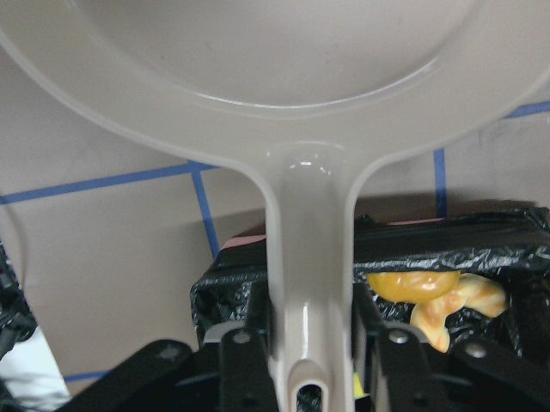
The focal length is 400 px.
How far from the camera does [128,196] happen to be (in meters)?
0.419

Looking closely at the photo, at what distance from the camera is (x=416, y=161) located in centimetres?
39.1

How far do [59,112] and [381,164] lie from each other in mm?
362

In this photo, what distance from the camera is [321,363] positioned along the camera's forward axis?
5.64 inches

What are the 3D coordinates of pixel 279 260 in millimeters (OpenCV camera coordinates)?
(-1, 20, 143)

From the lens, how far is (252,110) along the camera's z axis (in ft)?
0.603

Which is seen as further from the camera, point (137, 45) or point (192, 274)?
point (192, 274)

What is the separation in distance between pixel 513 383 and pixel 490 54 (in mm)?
133

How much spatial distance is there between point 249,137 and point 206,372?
93mm

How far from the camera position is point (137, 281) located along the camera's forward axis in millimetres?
454

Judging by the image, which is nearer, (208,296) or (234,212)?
(208,296)

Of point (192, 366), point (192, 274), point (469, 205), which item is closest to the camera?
point (192, 366)

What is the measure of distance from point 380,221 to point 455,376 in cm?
31.8

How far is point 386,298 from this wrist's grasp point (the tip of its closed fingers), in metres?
0.255

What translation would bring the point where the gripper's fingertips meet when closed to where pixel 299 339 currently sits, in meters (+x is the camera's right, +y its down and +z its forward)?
(-0.005, 0.010, -0.014)

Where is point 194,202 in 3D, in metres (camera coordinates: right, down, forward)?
(-0.091, -0.002, 0.418)

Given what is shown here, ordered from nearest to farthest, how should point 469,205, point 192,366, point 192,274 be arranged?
point 192,366, point 469,205, point 192,274

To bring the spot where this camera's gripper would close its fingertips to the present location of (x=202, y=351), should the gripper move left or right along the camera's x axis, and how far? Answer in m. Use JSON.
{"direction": "left", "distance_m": 0.034}

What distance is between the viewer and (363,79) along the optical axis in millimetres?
188

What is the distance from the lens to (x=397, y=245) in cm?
34.1

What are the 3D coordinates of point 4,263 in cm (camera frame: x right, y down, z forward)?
(-31.5, 6.6, 45.3)

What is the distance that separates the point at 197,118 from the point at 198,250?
28.8cm

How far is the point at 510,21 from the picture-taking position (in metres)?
0.168

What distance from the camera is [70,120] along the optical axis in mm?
395

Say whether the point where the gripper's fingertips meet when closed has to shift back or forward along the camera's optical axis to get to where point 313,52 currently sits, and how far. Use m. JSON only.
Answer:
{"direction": "forward", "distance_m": 0.025}

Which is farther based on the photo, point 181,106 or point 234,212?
point 234,212

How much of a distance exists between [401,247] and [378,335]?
0.233 metres
